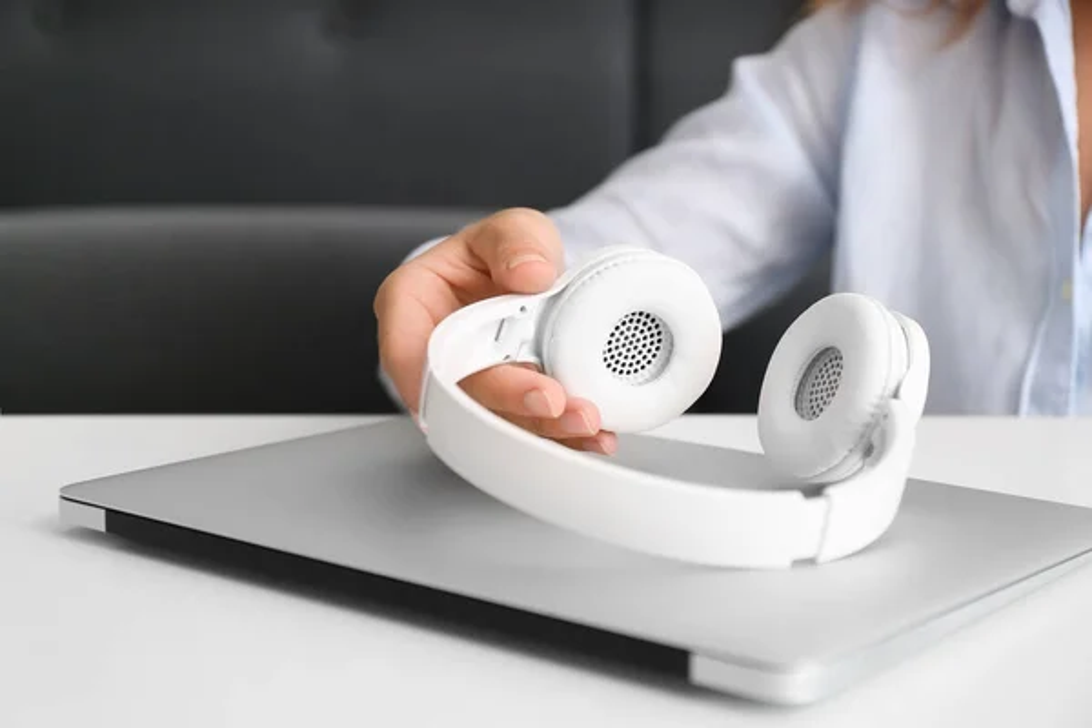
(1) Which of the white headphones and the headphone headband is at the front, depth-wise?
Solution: The headphone headband.
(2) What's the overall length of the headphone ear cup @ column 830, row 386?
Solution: 2.7 in.
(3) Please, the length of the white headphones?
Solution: 6.8 in.
